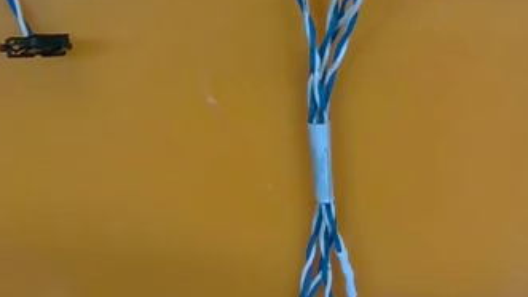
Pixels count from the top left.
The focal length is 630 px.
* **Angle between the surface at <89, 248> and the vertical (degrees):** 90°
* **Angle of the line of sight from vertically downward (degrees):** 18°
